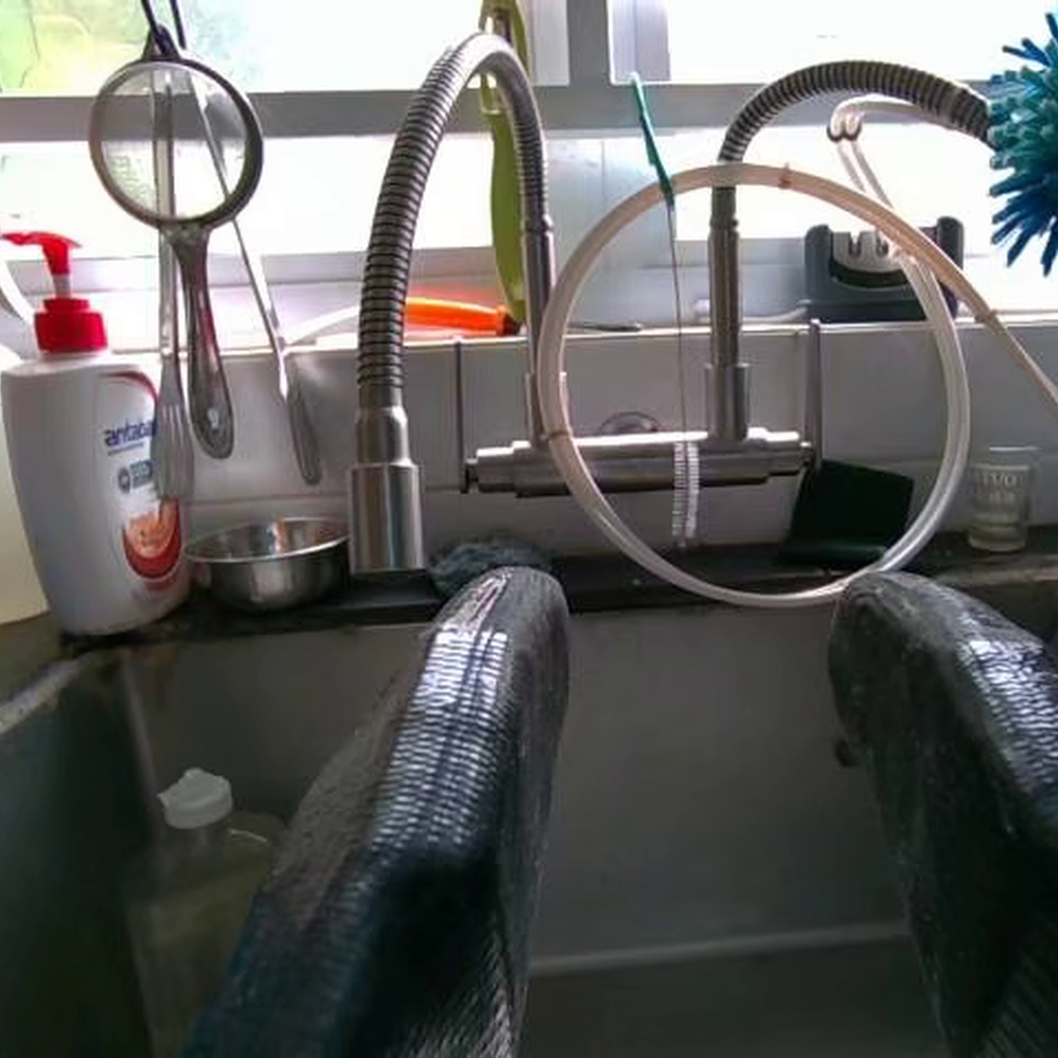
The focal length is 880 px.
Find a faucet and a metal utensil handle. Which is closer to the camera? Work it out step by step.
Faucet: pixel (384, 483), depth ≈ 27.4 cm
Metal utensil handle: pixel (212, 419), depth ≈ 47.8 cm
Comparison: 27.4 < 47.8
Closer: faucet
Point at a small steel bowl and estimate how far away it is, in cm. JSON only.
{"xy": [276, 563], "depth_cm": 45.4}
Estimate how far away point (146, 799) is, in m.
0.46
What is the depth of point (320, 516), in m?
0.50
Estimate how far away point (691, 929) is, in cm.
52.0
